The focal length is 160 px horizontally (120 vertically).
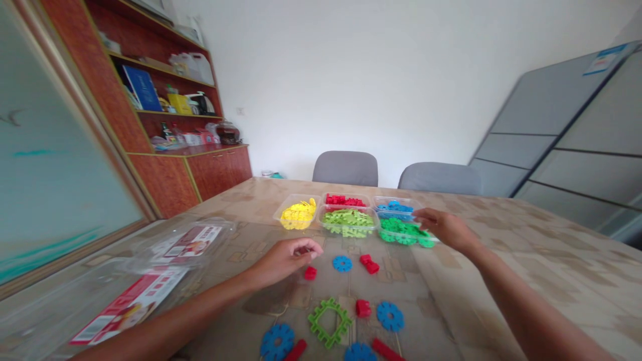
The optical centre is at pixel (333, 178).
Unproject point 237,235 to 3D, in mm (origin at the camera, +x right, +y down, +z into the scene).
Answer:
(-234, 184, 387)

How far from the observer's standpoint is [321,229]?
428 mm

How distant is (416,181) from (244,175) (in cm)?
174.5

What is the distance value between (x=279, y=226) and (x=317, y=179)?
0.615 metres

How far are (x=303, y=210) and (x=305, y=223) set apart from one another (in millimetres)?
54

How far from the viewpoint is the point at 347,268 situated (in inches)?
12.68

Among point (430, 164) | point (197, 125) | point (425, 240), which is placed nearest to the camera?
point (425, 240)

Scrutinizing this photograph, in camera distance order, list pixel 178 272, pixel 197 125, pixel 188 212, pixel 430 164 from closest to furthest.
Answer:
pixel 178 272 < pixel 188 212 < pixel 430 164 < pixel 197 125

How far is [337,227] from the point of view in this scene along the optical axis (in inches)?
15.78

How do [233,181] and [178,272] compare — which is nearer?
[178,272]

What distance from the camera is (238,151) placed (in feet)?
5.300

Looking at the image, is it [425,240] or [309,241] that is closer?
[309,241]

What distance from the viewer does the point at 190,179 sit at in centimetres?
117.8

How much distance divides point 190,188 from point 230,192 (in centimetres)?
91.7

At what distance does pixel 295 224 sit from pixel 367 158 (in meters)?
0.744

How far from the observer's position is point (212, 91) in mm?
1456

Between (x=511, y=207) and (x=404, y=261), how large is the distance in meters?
0.669

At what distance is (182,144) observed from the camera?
53.65 inches

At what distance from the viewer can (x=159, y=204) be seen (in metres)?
1.332

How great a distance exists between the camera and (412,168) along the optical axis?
0.812 metres

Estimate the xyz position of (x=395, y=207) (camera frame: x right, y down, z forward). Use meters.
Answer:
(0.217, 0.132, 0.547)

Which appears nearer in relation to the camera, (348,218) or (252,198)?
(348,218)

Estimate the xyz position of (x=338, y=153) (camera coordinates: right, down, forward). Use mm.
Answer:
(31, -209, 996)
